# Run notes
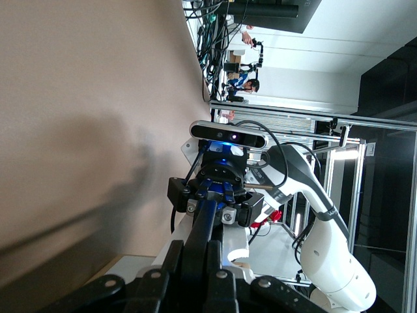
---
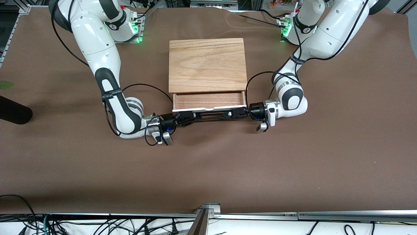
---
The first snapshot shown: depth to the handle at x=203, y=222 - 171 mm
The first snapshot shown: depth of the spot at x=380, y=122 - 1339 mm
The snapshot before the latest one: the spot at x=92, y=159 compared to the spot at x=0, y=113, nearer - the spot at x=0, y=113
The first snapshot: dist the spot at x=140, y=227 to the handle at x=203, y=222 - 389 mm
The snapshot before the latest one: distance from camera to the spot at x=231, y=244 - 231 mm
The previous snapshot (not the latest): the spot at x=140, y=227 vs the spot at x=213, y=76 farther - the spot at x=213, y=76
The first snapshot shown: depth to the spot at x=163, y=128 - 606 mm
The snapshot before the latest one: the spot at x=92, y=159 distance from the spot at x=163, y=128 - 297 mm
